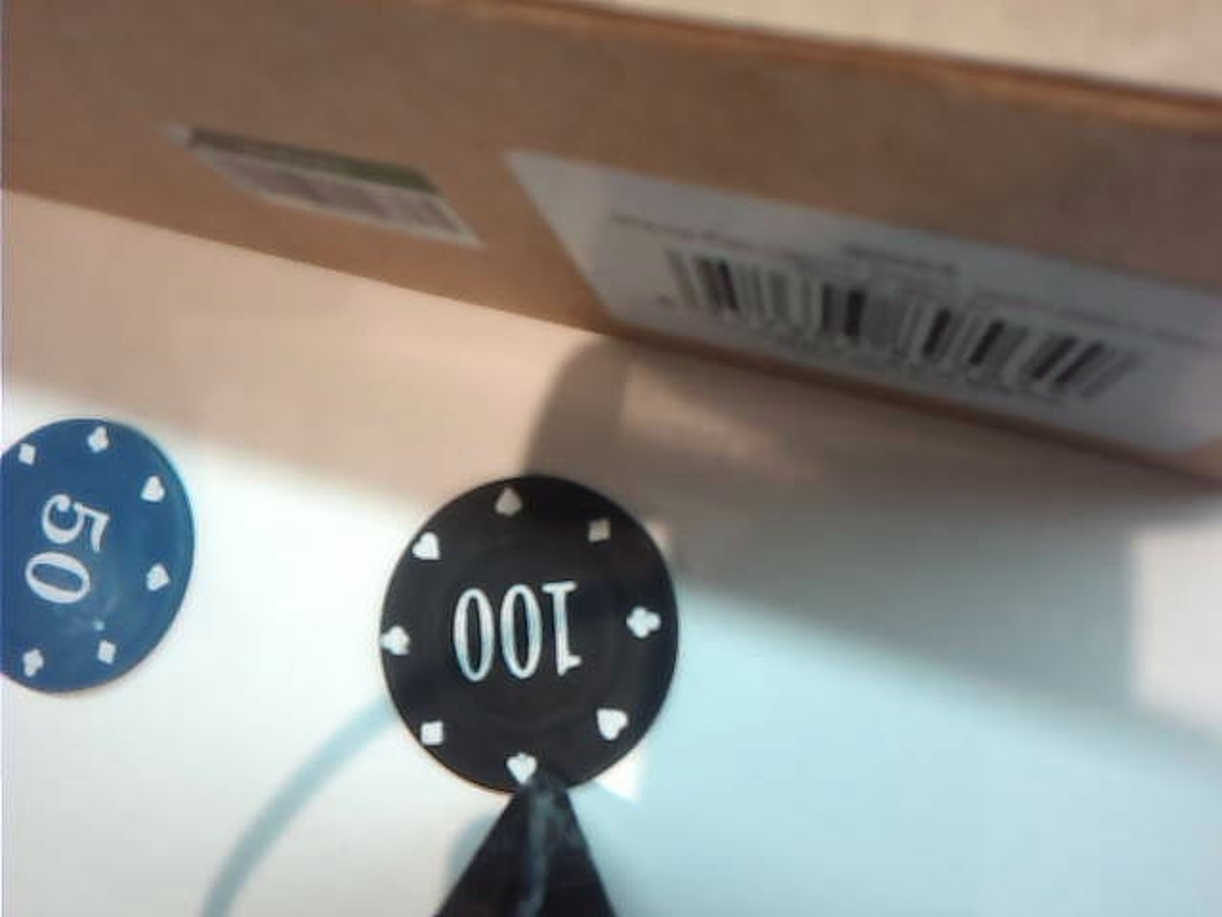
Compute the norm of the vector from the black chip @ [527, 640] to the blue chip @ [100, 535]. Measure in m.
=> About 0.065 m.
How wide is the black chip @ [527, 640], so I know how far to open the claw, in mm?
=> Roughly 39 mm.
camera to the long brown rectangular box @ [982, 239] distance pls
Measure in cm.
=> It's about 5.5 cm away.
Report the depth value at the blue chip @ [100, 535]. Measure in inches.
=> 4.9 in or so.
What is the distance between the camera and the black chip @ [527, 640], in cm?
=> I'd say 10.9 cm.
